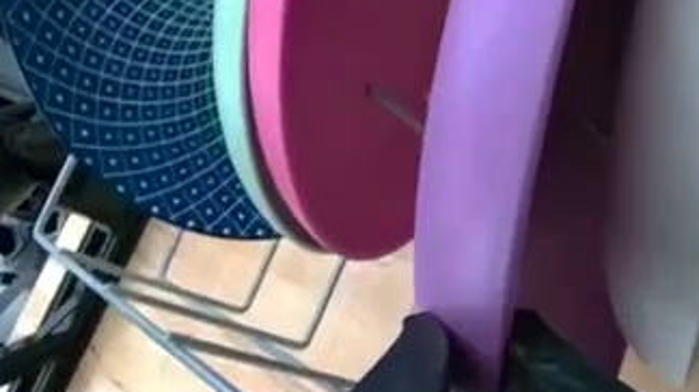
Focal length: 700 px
> what depth is the spot at (443, 390) at
A. 37.2 centimetres B. 81.1 centimetres C. 7.8 centimetres D. 17.1 centimetres
C
> How far back from the lens is the purple plate near (512, 119)?
A. 1.4 centimetres B. 8.4 centimetres C. 2.5 centimetres D. 4.6 centimetres
B
> is the spot at (501, 35) behind the spot at (285, 390) depth-wise
A. No B. Yes
A
> What's the camera's distance to the spot at (439, 306)?
A. 5.6 centimetres B. 9.8 centimetres
B
> nearer the camera? the spot at (117, 9) or the spot at (363, 332)
A. the spot at (363, 332) B. the spot at (117, 9)
B
